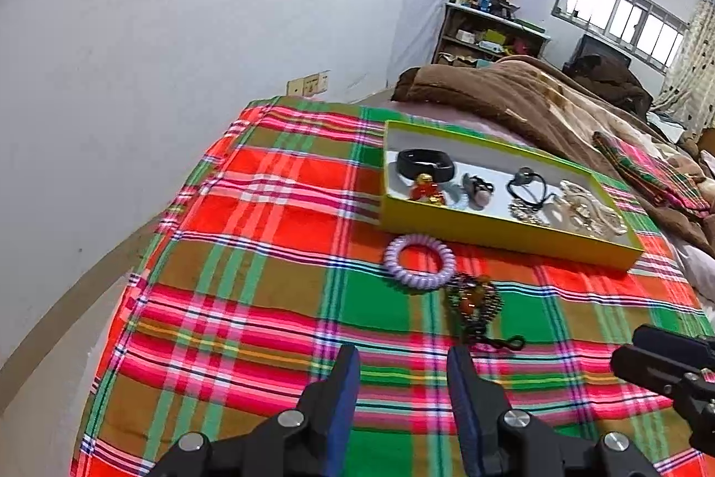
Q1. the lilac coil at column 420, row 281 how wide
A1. That'd be about 0.050 m.

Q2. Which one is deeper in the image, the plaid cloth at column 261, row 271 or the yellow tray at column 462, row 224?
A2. The yellow tray, it's more distant.

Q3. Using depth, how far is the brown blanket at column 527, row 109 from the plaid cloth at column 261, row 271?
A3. That's roughly 0.594 m.

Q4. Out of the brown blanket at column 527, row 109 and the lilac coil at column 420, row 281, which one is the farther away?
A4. The brown blanket is deeper.

